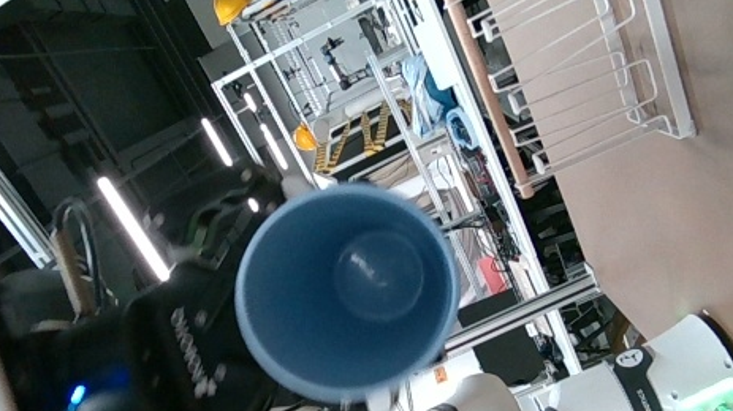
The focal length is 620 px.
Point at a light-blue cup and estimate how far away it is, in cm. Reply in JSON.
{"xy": [345, 285], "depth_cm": 22.6}
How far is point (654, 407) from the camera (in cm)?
85.0
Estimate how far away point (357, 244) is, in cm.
22.3
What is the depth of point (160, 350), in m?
0.217
